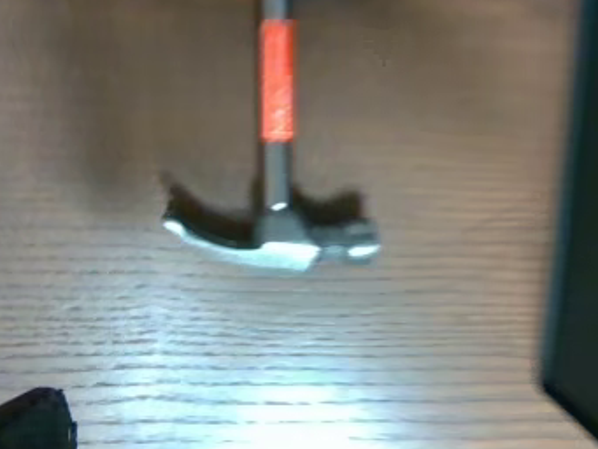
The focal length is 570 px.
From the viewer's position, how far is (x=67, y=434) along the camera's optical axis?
0.331ft

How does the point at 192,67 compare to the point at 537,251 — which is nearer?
the point at 192,67

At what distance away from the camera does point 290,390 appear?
0.204m

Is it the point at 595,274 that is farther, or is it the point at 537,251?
the point at 537,251

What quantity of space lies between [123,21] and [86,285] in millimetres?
84

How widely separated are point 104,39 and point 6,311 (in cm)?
9.1

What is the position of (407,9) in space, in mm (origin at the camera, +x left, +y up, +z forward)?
(-37, 72, 189)

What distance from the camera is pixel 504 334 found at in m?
0.210

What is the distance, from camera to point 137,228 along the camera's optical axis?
0.621ft

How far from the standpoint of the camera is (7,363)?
7.57 inches

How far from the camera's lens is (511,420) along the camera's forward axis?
0.709 ft

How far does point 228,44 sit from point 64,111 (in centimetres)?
5.5

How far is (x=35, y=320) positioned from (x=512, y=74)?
0.180m

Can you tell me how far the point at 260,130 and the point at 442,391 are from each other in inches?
4.62

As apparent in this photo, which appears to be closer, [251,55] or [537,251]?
[251,55]

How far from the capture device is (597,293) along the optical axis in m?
0.179

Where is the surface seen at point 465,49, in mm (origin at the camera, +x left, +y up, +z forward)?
(-58, 61, 193)

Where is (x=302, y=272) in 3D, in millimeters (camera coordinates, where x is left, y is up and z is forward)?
(-2, -17, 198)

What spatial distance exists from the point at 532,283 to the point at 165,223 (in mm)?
134

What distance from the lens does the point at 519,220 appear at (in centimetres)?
20.3

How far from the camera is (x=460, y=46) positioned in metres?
0.192
